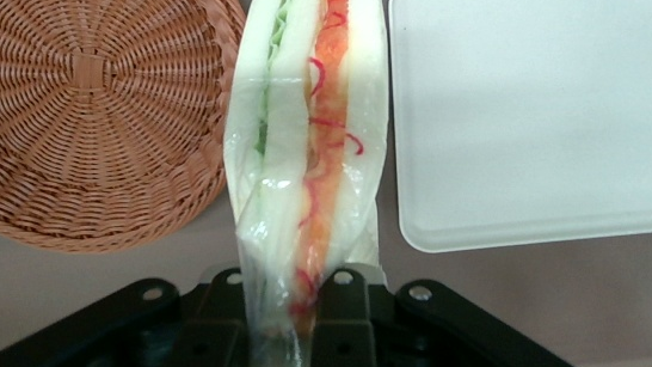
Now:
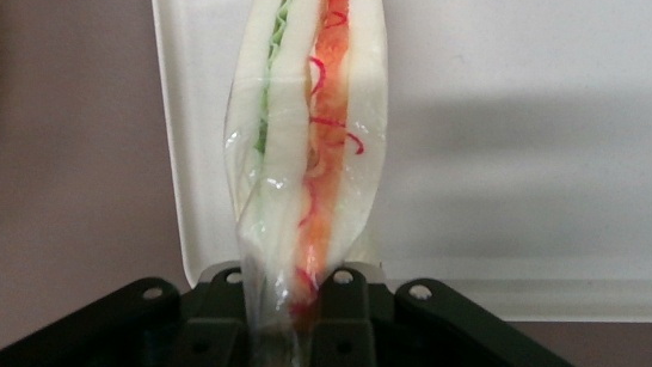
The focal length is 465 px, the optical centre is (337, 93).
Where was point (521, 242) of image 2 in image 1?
[593, 192]
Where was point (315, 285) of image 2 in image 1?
moved
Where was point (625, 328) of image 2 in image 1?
[647, 237]
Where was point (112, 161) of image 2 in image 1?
hidden
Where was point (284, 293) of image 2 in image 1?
moved
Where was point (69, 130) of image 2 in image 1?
hidden
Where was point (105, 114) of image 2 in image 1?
hidden
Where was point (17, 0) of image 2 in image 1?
hidden
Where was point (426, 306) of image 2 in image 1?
on the gripper
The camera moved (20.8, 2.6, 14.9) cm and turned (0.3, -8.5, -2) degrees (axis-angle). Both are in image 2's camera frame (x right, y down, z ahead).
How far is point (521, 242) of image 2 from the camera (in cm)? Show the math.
Same point in image 1: (593, 192)
Lens distortion: small
Without the rotation = (593, 192) rotated by (-0.3, 8.5, 2) degrees = (688, 216)
Parallax in x = 688 − 521 = 167 px
Pixels from centre = 688 − 337 = 351 px
Depth = (focal length × move right − pixels from centre × move ahead) / parallax = (465 × 20.8 − 351 × 14.9) / 167 = (9672 − 5229.9) / 167 = 4442.1 / 167 = 26.6 cm
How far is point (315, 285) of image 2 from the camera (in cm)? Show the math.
Same point in image 1: it moved, so can't triangulate
Depth ≈ 11.9 cm
